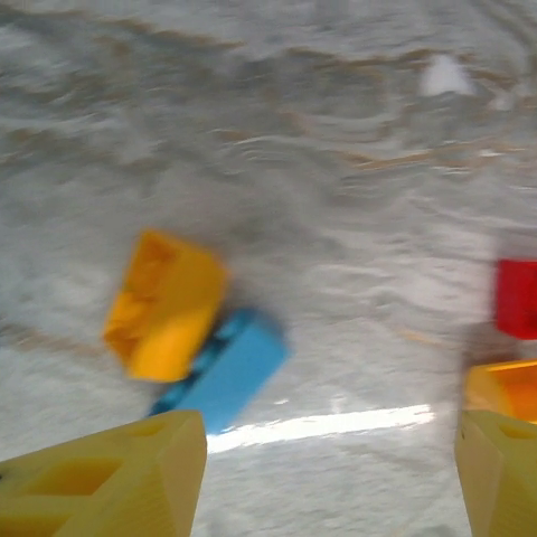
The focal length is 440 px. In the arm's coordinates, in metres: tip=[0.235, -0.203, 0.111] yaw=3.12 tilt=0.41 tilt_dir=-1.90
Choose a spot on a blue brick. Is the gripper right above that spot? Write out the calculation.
Blue brick: pixel (245, 351)
Going straight down, the gripper lands at: (300, 337)
Error right in the picture ~ -0.021 m
Error up in the picture ~ 0.003 m
Picture right, in the arm's axes = (cos(yaw), sin(yaw)) = (cos(3.12), sin(3.12)) = (-1.000, 0.022)
Picture up, in the arm's axes = (-sin(yaw), cos(yaw)) = (-0.022, -1.000)
Move = error right * picture right + error up * picture up = -0.021 * (-1.000, 0.022) + 0.003 * (-0.022, -1.000) = (0.021, -0.003) m
Target = tip + move = (0.235, -0.203) + (0.021, -0.003) = (0.256, -0.206) m
Length of the move = sqrt(0.021**2 + (-0.003)**2) = 0.021 m
Lined up (within 0.02 m)? 0.021 >= 0.02, so no
